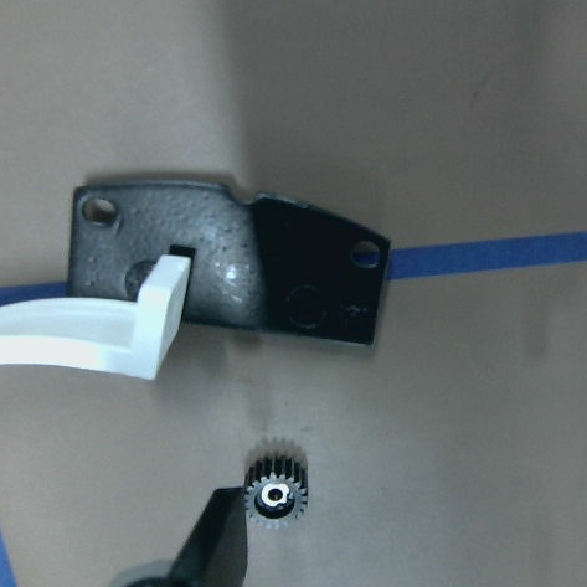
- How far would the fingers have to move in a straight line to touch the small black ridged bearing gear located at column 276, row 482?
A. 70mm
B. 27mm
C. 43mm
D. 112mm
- A
